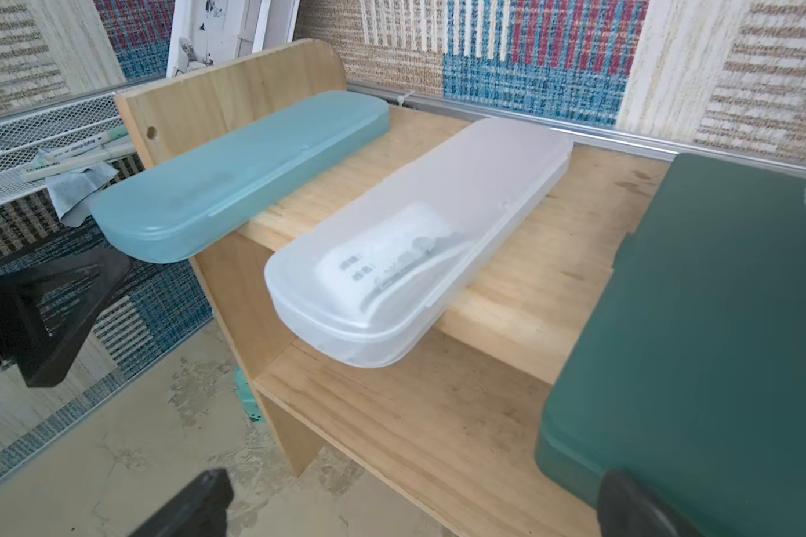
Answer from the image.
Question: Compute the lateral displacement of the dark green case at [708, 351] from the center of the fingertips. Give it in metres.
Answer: 0.093 m to the right

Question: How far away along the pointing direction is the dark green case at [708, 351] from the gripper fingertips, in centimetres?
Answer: 4.0 cm

